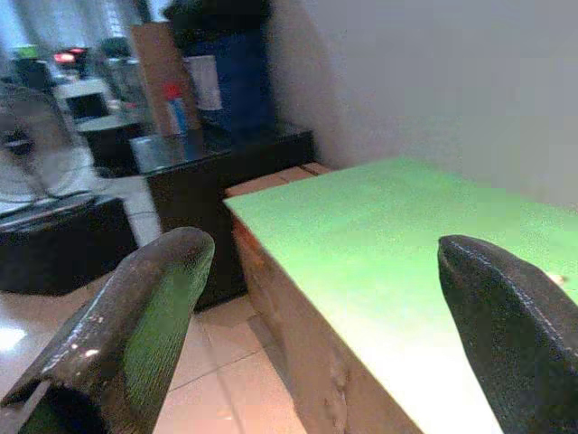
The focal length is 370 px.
* **pixel x=399, y=232 range from camera:** 0.58m
* **pixel x=253, y=216 camera range:** 0.68m
* **pixel x=146, y=95 depth from viewpoint:** 1.24m
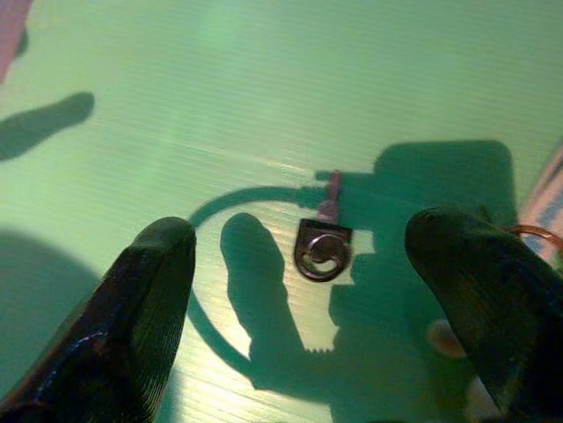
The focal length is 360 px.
* **the keys at x=323, y=242 range from camera:** 0.12m
* **pixel x=529, y=364 camera range:** 0.06m
* **pixel x=547, y=113 depth from viewpoint:** 0.12m
